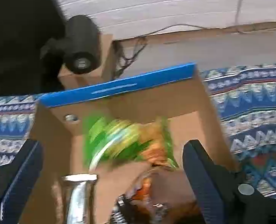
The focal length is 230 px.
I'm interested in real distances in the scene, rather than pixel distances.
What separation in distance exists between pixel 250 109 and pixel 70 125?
0.285 m

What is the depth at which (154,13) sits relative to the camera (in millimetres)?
865

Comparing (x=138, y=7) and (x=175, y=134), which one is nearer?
(x=175, y=134)

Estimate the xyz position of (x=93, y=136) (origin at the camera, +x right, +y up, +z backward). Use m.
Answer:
(-0.055, -0.032, -0.295)

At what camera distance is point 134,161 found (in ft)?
1.144

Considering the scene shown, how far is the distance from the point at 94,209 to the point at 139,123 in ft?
0.498

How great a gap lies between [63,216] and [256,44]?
932 mm

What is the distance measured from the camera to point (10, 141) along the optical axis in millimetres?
396

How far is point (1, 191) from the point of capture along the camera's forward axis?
0.072m

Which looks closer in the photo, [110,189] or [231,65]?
[110,189]

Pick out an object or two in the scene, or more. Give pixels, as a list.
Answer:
- box (204, 97)

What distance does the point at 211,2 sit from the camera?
81.0 cm

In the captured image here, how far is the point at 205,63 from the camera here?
87.7cm

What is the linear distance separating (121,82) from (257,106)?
0.693ft

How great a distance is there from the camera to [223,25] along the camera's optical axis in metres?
0.905

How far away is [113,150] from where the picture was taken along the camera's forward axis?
0.951 feet

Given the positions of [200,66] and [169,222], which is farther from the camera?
[200,66]

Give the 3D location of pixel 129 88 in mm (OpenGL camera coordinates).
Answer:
(-11, 31, -306)
